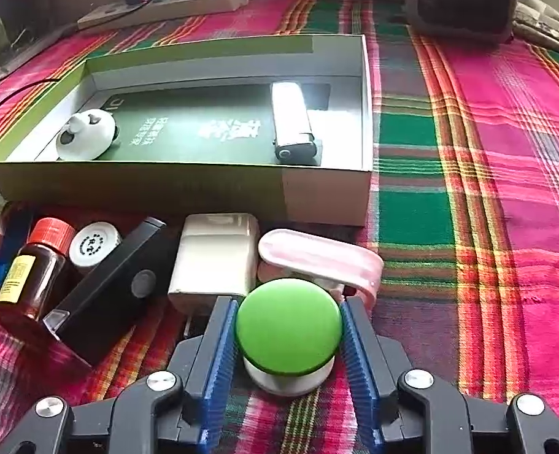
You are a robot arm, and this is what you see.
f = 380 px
What's the camera depth reading for pixel (119, 151)? Reply in plain English. -> Measured from the camera, pixel (119, 151) is 23.3 cm away.
What's the camera depth reading for the green box seen at (189, 183)? Reply in plain English. -> Measured from the camera, the green box seen at (189, 183) is 17.1 cm away.
What's the camera depth reading for pixel (397, 143)? Reply in plain English. -> Measured from the camera, pixel (397, 143) is 21.6 cm away.
What's the camera depth reading for pixel (205, 36)? Reply in plain English. -> Measured from the camera, pixel (205, 36) is 36.4 cm away.
